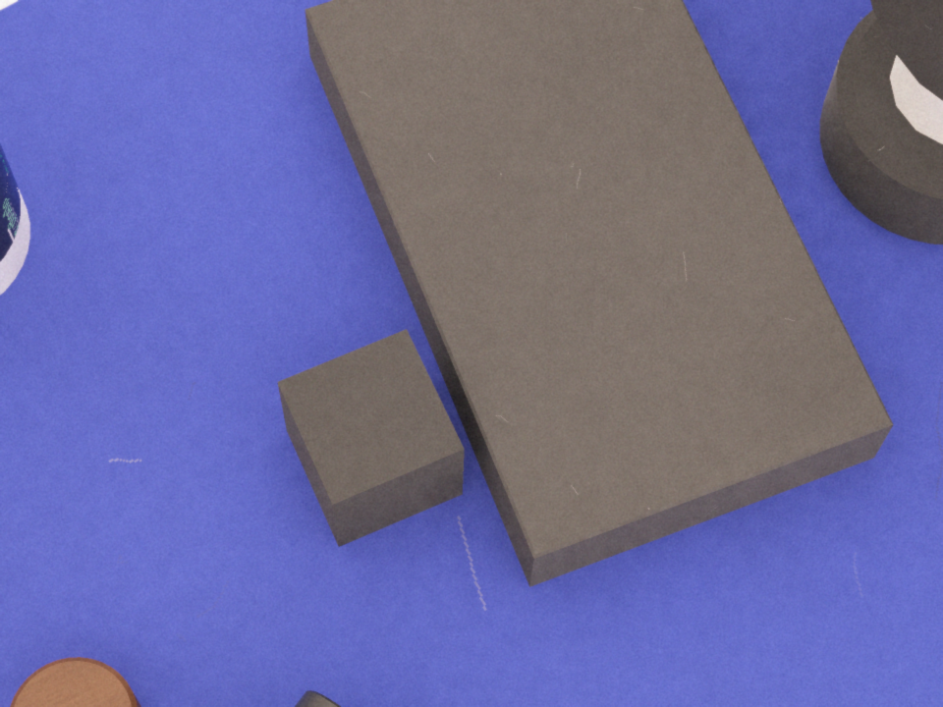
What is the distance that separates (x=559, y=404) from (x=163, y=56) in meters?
0.17

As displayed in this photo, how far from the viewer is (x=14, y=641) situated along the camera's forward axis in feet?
1.80

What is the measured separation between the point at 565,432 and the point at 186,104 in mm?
157

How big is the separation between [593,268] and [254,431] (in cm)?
10.3

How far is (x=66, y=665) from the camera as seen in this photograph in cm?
52.4

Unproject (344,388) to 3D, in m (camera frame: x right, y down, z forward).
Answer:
(-0.033, 0.009, 0.538)

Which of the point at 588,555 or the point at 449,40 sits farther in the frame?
the point at 449,40

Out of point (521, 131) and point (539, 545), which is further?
point (521, 131)

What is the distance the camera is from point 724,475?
539 mm

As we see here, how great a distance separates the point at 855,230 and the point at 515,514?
140mm

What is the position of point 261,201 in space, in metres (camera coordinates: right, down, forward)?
(-0.060, -0.044, 0.598)

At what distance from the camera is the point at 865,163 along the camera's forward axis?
57.5cm

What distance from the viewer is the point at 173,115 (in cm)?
60.8

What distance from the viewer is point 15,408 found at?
57.3 cm

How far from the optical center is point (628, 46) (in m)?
0.59

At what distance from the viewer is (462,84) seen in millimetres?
582
